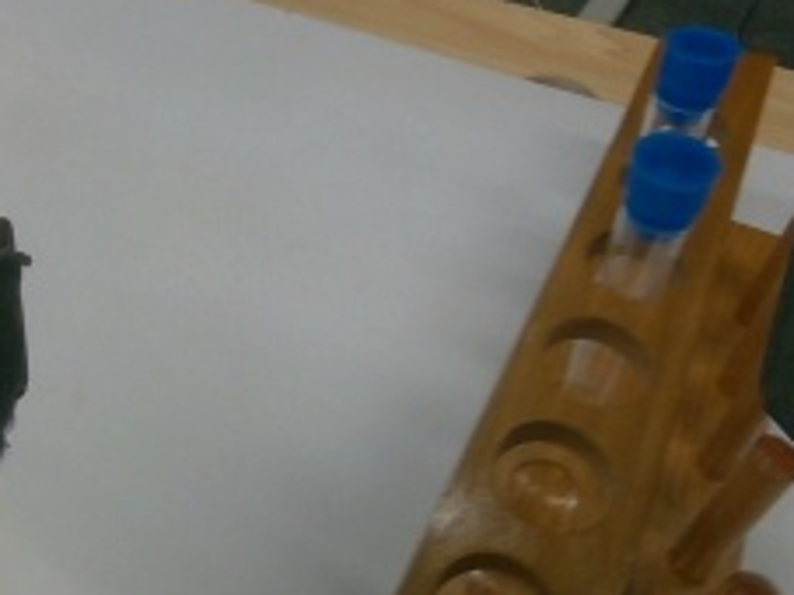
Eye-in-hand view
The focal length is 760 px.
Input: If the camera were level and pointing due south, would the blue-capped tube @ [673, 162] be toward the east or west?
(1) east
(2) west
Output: 2
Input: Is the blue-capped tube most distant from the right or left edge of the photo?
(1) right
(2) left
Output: 2
